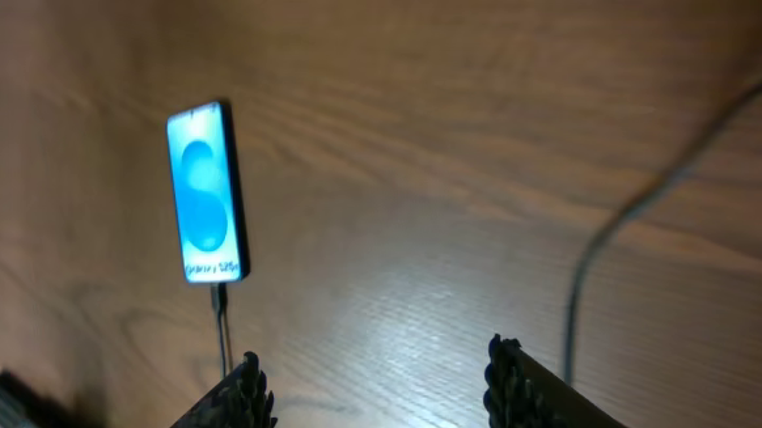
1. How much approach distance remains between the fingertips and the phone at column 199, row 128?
The phone at column 199, row 128 is 31.0 cm ahead.
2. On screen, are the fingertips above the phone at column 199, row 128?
No.
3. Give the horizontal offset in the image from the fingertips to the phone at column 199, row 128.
Estimate: 14.8 cm left.
